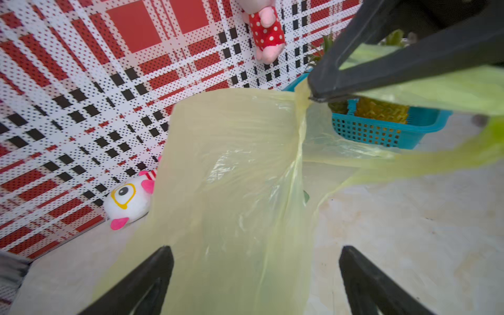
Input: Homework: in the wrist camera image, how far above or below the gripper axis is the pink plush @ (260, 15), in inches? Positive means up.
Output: 6.5
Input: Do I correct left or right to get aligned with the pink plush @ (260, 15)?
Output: right
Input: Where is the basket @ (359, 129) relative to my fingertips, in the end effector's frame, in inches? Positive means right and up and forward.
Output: (8.5, -1.2, 11.2)
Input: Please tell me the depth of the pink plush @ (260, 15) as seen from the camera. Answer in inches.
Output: 14.3
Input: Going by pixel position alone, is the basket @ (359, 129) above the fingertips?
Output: yes
